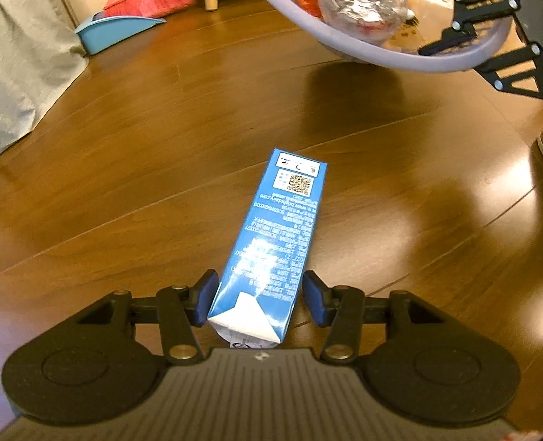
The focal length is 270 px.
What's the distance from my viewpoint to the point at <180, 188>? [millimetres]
217 mm
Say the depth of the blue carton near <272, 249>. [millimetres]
131 mm
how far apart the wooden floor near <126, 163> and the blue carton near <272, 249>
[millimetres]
205 mm
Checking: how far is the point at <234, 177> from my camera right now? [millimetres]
217 mm
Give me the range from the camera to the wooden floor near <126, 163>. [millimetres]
247 mm
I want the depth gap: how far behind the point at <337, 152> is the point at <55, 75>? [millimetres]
180 mm
